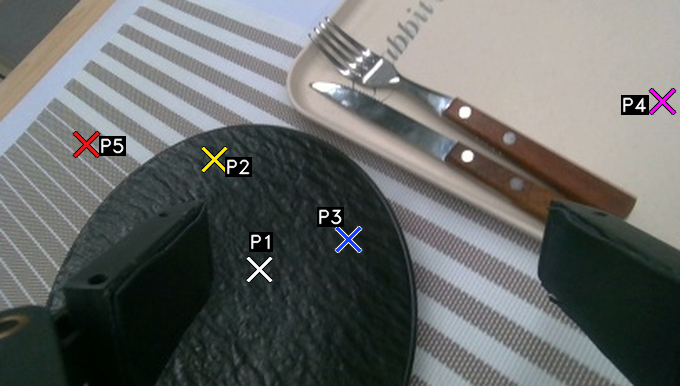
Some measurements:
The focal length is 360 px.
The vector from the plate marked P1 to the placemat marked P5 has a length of 20 cm.
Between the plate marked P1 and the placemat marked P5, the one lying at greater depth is the placemat.
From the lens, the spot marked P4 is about 18 cm away.
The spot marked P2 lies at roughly 22 cm from the camera.
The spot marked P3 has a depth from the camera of 18 cm.
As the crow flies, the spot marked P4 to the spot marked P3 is 17 cm.
